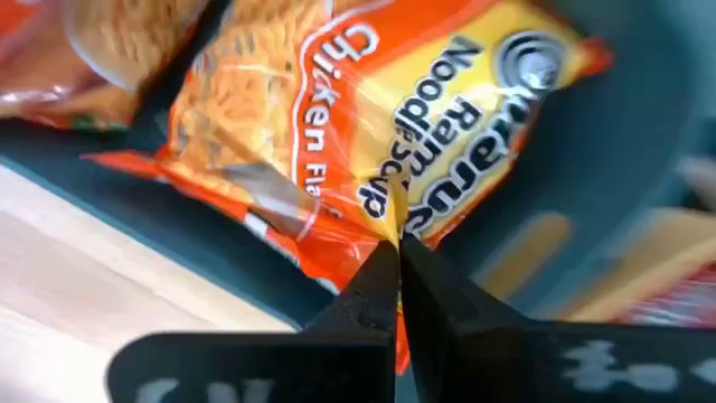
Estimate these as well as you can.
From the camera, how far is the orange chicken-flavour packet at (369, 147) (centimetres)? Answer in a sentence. Along the camera's viewing axis, the orange chicken-flavour packet at (369, 147) is 10.8 centimetres out.
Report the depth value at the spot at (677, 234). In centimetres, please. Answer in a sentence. The spot at (677, 234) lies at roughly 10.9 centimetres from the camera.
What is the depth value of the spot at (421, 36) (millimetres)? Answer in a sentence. The distance between the lens and the spot at (421, 36) is 103 millimetres.
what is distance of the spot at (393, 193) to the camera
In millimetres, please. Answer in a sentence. The spot at (393, 193) has a depth from the camera of 106 millimetres.
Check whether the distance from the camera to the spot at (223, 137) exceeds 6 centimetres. Yep.
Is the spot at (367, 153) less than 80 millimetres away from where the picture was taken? Nope.
